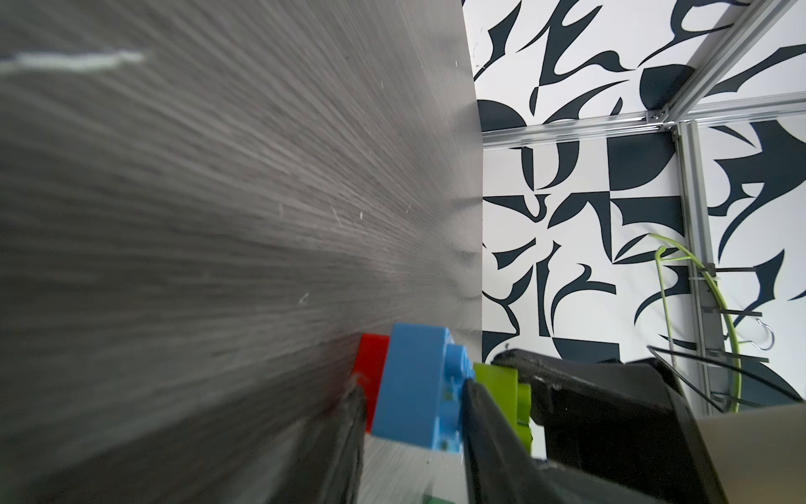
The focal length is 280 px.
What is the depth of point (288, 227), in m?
0.07
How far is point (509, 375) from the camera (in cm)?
11.9
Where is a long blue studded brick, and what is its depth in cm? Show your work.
Position in the image: (429, 368)
Opposite edges: (382, 378), (460, 392)
Size in the image = √((460 - 382)² + (392 - 378)²) = 79 px
True size ≈ 2.6 cm
Depth = focal length × true size / size in the image = 280 × 2.6 / 79 = 9.2 cm
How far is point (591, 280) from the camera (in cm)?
65.0
